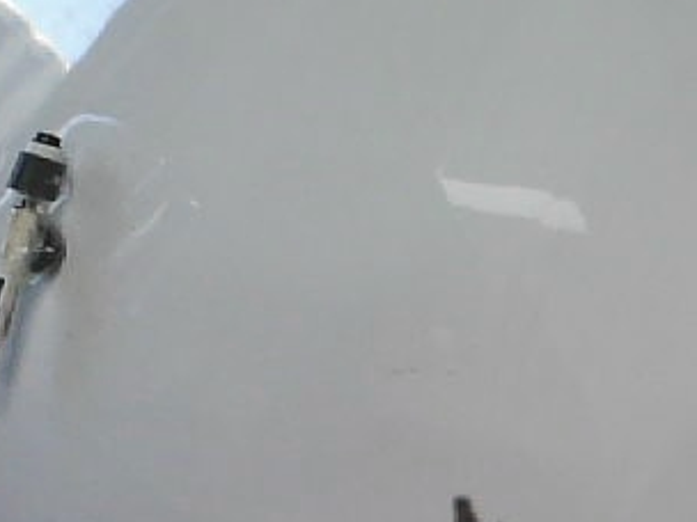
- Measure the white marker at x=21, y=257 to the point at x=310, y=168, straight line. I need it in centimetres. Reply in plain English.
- Roughly 18.4 cm in a straight line.
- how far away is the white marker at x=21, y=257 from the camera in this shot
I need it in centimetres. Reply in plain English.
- The depth is 62.1 cm.
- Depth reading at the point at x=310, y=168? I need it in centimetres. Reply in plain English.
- 53.3 cm, roughly.
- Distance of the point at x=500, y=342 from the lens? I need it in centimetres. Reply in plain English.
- Approximately 46.2 cm.
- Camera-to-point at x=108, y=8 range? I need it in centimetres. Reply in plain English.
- That's 62.2 cm.
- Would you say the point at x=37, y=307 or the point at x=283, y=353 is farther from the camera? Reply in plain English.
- The point at x=37, y=307 is more distant.
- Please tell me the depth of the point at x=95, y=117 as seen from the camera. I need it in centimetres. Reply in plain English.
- 62.1 cm, roughly.
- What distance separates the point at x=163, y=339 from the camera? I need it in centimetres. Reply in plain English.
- About 57.8 cm from the camera.
